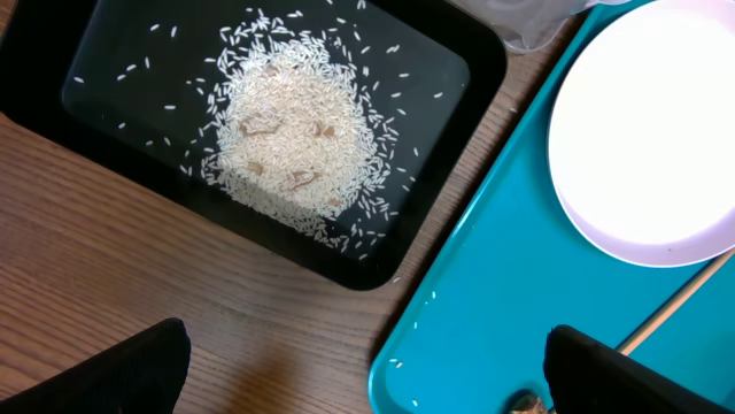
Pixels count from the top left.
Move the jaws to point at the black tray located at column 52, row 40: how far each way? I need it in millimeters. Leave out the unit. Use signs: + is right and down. (-201, -64)
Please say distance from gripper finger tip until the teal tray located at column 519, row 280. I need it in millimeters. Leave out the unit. 231
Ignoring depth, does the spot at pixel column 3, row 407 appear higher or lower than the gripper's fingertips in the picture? lower
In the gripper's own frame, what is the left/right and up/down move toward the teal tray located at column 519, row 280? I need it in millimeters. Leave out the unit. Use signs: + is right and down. (119, 107)
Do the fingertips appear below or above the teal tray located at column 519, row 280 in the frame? below
